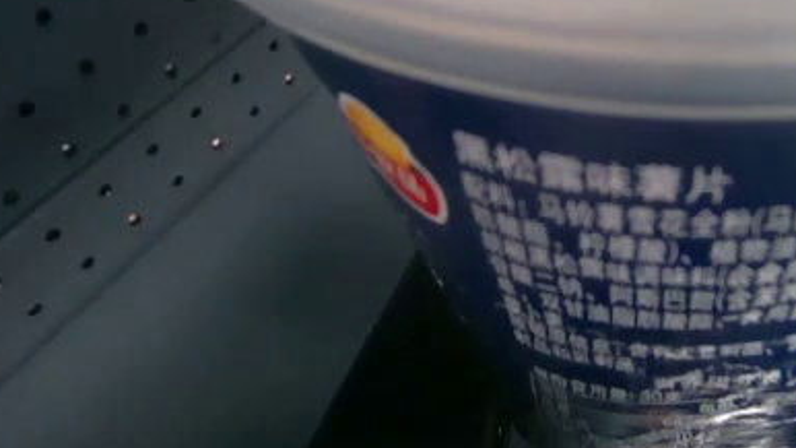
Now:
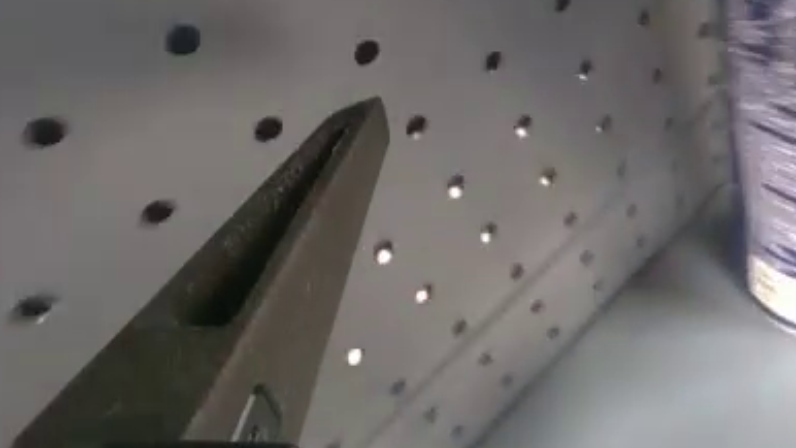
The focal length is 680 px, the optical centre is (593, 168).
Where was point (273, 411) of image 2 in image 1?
on the gripper
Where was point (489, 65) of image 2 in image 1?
out of view
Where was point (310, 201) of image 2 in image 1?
on the gripper
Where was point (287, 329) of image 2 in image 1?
on the gripper
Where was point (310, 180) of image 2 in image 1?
on the gripper
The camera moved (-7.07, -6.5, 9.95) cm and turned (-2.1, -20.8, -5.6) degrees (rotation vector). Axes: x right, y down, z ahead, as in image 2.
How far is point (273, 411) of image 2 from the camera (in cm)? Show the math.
In image 1: it moves with the camera, so can't triangulate
Depth: about 8.4 cm
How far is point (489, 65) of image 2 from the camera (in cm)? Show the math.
In image 1: out of view, so can't triangulate
Depth: about 16.3 cm
